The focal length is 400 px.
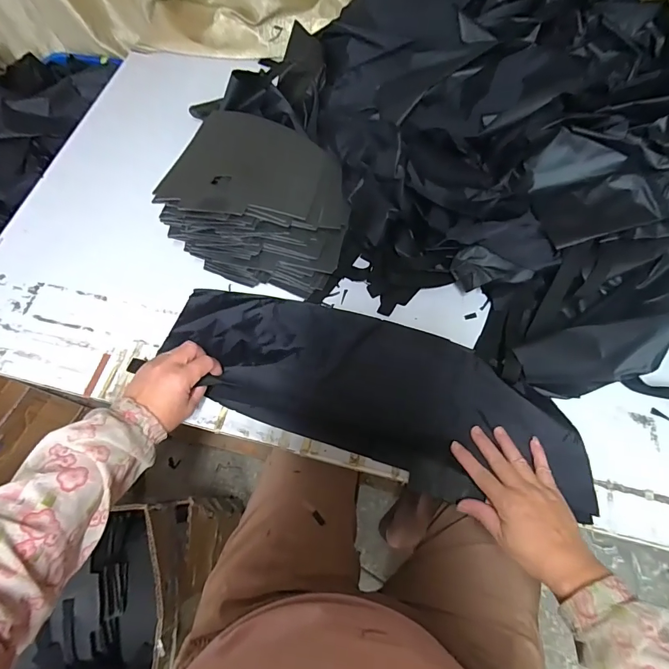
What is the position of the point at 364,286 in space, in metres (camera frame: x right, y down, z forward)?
(0.045, -0.071, 0.589)

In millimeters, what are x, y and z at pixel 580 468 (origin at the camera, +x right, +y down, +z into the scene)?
(293, 160, 472)

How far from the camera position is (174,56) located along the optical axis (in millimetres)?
768

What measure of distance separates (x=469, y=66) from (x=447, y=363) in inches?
16.89

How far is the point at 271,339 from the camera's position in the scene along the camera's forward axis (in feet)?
1.810

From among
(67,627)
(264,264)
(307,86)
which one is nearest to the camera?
(264,264)

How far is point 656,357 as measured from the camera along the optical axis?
0.498m

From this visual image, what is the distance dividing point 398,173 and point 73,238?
57.7 centimetres

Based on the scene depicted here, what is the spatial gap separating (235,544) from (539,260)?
549mm

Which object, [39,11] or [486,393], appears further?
[39,11]

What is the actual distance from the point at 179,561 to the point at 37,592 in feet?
1.350

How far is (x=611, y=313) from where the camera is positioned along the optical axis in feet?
1.760

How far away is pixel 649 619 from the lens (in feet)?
1.068

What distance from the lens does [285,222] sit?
51.3 cm

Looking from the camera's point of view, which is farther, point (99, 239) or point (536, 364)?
point (99, 239)

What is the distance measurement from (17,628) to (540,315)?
0.626m

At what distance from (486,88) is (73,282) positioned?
0.755m

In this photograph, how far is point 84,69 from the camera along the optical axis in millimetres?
946

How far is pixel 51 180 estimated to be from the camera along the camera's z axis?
67.9cm

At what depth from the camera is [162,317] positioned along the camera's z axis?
0.577m

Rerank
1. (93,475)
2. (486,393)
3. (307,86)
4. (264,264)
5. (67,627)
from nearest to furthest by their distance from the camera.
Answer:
1. (93,475)
2. (486,393)
3. (264,264)
4. (307,86)
5. (67,627)

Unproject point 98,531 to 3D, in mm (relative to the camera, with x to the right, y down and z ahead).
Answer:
(-229, 191, 385)

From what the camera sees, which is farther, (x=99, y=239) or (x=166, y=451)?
(x=166, y=451)
